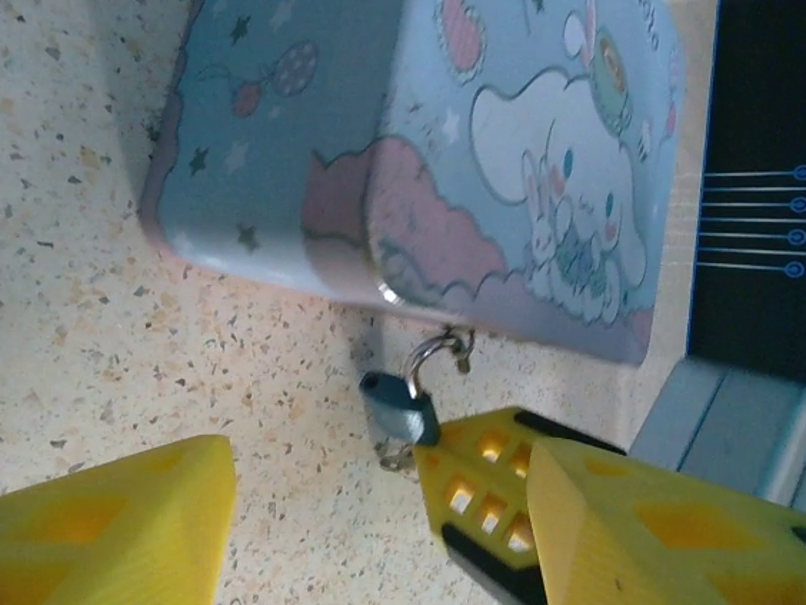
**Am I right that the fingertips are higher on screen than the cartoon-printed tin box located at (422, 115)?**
No.

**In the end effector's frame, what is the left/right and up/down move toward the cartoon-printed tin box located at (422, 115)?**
To center the cartoon-printed tin box located at (422, 115) on the tool axis, the gripper moves 0.6 cm right and 5.2 cm up.

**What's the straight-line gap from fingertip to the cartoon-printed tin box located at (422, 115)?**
About 5.9 cm from the cartoon-printed tin box located at (422, 115).

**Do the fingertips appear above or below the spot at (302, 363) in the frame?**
In the frame, the fingertips are below the spot at (302, 363).

